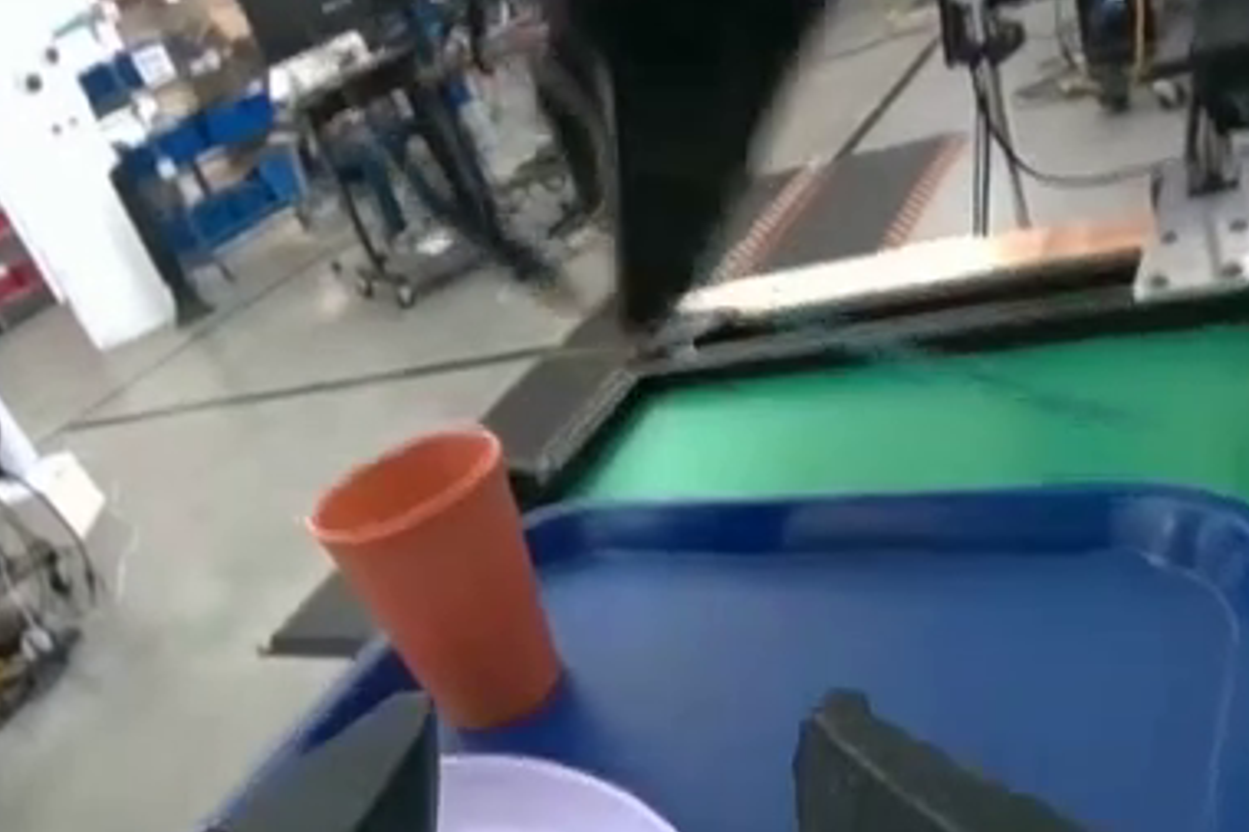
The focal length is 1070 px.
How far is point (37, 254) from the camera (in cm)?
508.3
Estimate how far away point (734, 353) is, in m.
0.659
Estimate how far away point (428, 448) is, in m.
0.453
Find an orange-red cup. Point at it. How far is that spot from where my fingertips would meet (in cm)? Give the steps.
Where the fingertips would meet: at (617, 738), depth ~ 11.0 cm
Orange-red cup: at (442, 577), depth ~ 41.1 cm
Forward = object depth - fingertip depth = 41.1 - 11.0 = 30.1 cm
Right of the fingertips ~ -4.0 cm
Down from the fingertips ~ -1.0 cm
Total distance = sqrt(forward**2 + right**2 + down**2) = sqrt(30.1**2 + (-4.0)**2 + (-1.0)**2) = 30.4 cm
